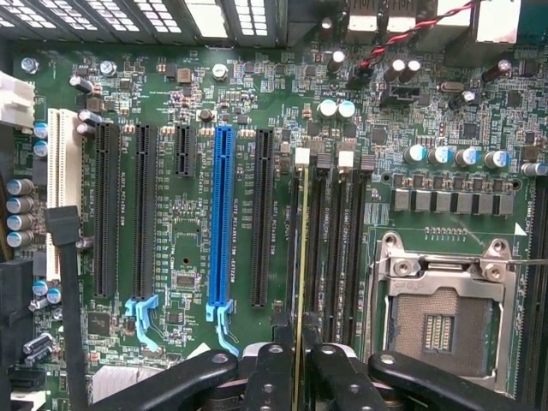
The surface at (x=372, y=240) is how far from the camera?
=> 17.6 centimetres.
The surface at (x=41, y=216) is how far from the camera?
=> 18.0 centimetres.
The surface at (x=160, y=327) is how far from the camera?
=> 18.3 centimetres.
